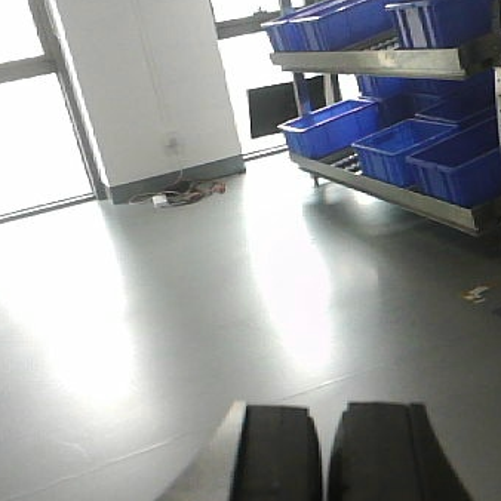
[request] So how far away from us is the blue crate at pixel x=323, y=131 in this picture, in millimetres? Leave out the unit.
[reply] 3801
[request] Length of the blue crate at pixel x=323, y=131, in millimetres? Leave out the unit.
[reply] 509
